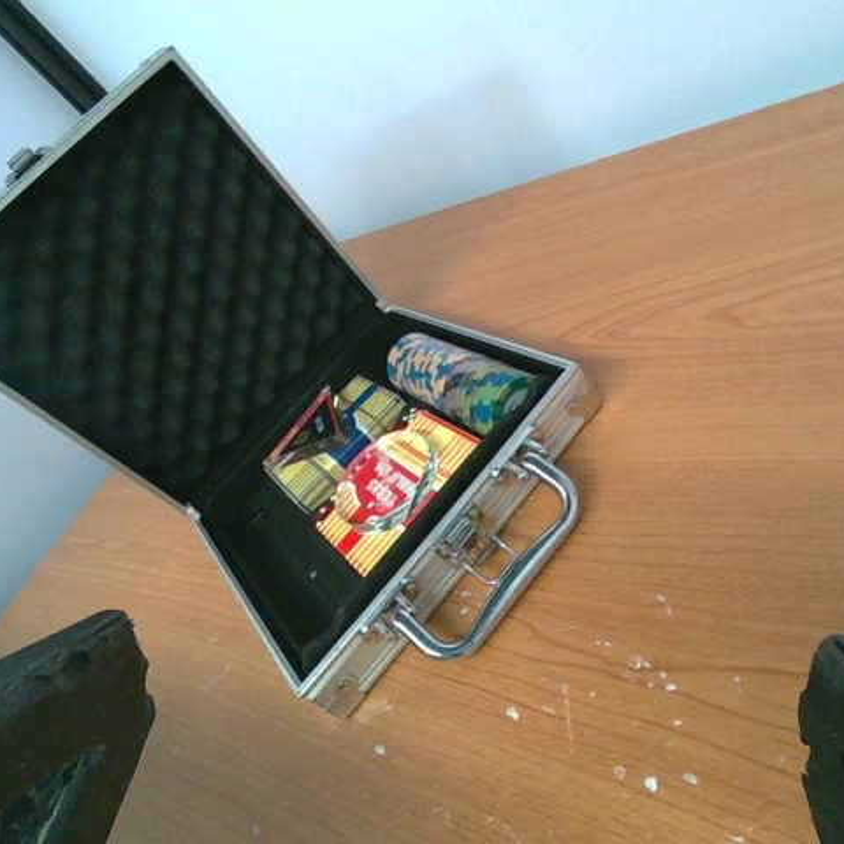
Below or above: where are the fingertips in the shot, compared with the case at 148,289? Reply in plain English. In the shot, the fingertips are below the case at 148,289.
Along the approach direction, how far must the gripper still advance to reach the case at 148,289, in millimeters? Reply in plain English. The forward offset of the case at 148,289 from the gripper's fingertips along the gripper's axis is 327 mm.
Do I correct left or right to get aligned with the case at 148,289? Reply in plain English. With respect to the fingers, the case at 148,289 is located on the left.
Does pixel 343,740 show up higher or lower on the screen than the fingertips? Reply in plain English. In the photo, pixel 343,740 appears lower than the fingertips.
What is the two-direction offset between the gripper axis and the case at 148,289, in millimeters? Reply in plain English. In the tool frame, pointing the fingers straight at the case at 148,289 calls for a shift of 199 mm left and 48 mm down.
